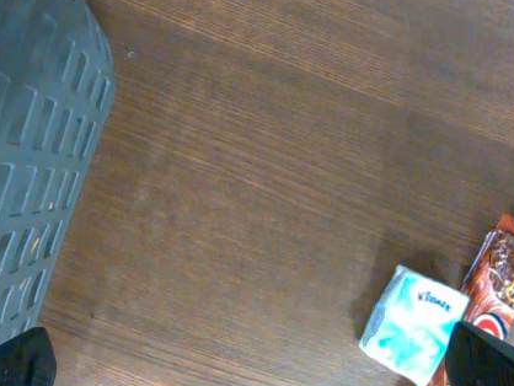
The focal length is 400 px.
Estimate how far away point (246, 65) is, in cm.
32.7
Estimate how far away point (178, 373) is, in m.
0.329
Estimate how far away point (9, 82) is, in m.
0.164
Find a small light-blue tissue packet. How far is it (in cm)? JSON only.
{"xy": [419, 307], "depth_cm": 29.4}
